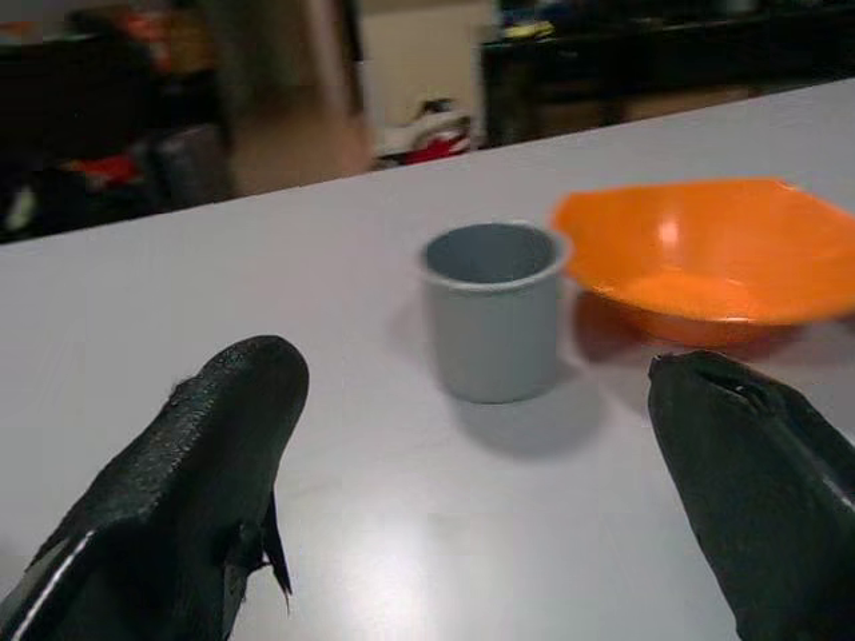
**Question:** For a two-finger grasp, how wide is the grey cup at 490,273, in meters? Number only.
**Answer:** 0.068

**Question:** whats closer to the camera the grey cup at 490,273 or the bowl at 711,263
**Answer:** grey cup

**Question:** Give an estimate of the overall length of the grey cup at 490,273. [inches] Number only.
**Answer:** 4.2

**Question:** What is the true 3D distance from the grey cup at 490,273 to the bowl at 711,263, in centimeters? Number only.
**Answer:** 17.7

